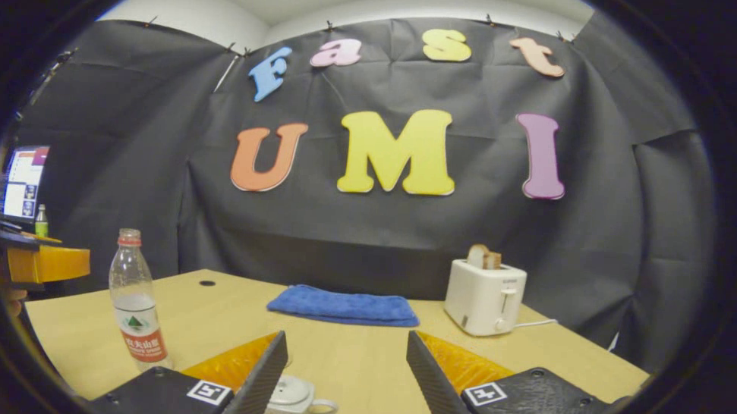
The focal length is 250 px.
Input: Can you tell if the spot at (x=458, y=154) is closer to the camera than the spot at (x=181, y=308)? Return JSON.
Output: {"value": false}
Input: quick q: the spot at (x=266, y=265) under 1000 millimeters from the cam? Return JSON.
Output: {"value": true}
Input: Depth of the spot at (x=192, y=351) from the viewer? In millimetres, please. Roughly is fine. Return JSON.
Output: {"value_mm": 265}
Input: I want to know how far the spot at (x=373, y=361) is from the camera. In millimetres, please. Roughly is fine. Return JSON.
Output: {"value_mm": 340}
Input: Camera-to-spot at (x=454, y=276) range? In millimetres, please. Roughly is fine. Return JSON.
Output: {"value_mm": 614}
Input: What's the length of the vector from the spot at (x=181, y=308) to the spot at (x=373, y=361)? In millimetres, please. Roughly is fine. Return JSON.
Output: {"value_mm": 475}
Input: How far away does the spot at (x=479, y=110) sit from the point where this was shot? In millimetres, please. Roughly is fine. Return JSON.
Output: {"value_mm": 696}
Input: Measure how far the spot at (x=454, y=276) and the spot at (x=479, y=110) are from each other. In millimetres, please. Roughly is fine. Return JSON.
Output: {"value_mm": 580}
